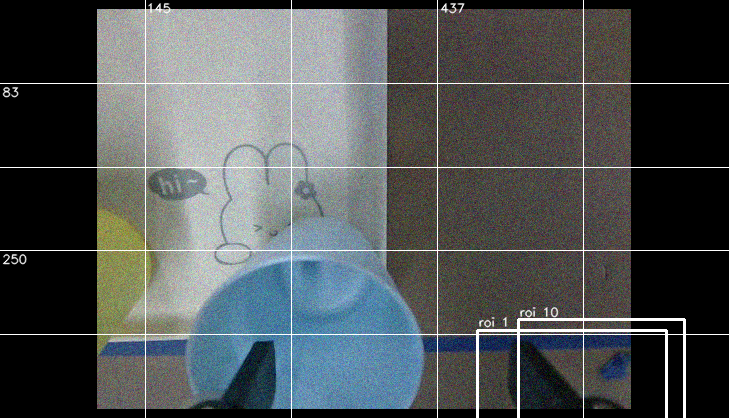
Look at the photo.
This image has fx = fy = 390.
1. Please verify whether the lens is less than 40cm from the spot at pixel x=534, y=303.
Yep.
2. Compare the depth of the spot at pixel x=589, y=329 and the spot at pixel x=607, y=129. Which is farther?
The spot at pixel x=589, y=329.
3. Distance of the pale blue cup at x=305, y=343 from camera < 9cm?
Nope.
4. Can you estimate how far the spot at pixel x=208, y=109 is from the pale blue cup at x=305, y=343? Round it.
12cm.
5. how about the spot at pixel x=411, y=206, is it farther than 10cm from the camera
Yep.
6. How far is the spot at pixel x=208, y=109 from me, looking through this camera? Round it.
18cm.
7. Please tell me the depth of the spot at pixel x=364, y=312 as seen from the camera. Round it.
20cm.
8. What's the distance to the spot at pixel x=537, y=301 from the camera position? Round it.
22cm.
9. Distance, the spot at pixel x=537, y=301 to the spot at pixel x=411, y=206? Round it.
9cm.
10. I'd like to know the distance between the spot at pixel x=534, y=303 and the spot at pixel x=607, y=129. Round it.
10cm.
